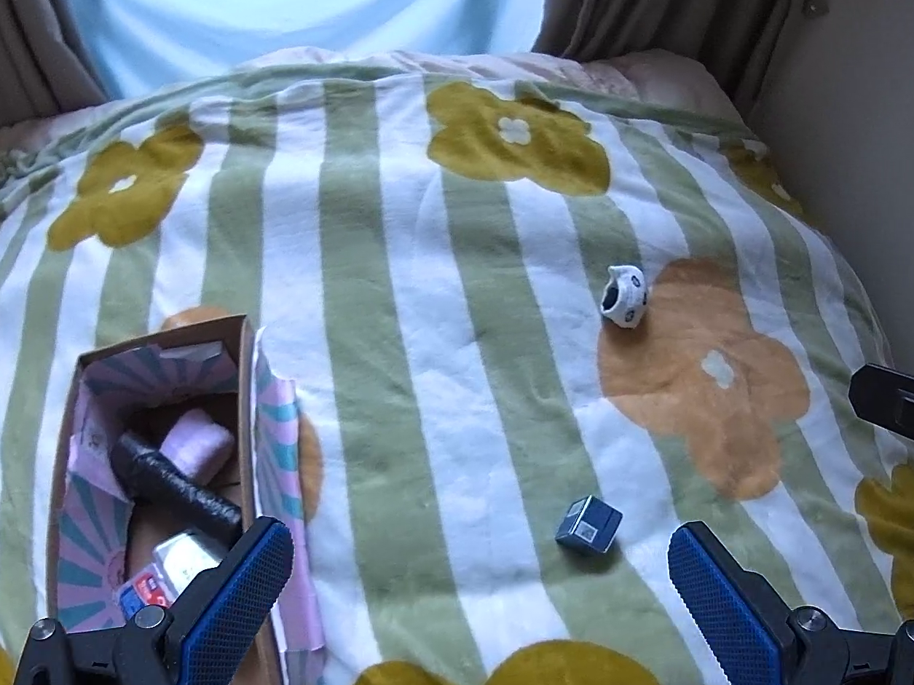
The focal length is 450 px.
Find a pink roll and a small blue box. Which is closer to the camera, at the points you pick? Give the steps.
Pink roll: at (197, 445), depth ≈ 33.4 cm
Small blue box: at (589, 527), depth ≈ 37.3 cm
Compare the depths: 33.4 < 37.3
Closer: pink roll
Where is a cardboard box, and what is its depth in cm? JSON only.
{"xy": [213, 366], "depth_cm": 34.1}
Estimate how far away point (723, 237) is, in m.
0.531
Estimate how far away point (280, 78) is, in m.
0.553
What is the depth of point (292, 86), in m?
0.543
